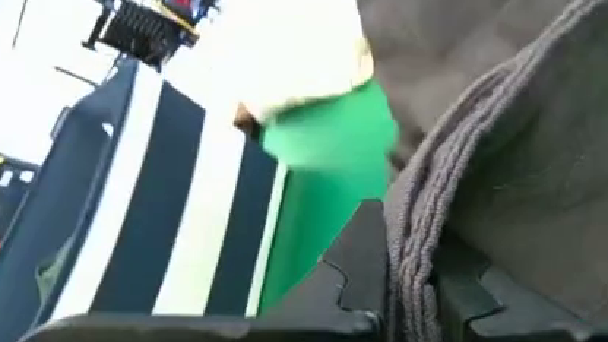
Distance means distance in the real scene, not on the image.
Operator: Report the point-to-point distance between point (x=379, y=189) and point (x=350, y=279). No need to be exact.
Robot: ~42 centimeters
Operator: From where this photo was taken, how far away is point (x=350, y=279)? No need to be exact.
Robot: ~7 centimeters
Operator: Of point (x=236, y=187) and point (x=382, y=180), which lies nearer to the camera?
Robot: Point (x=382, y=180)
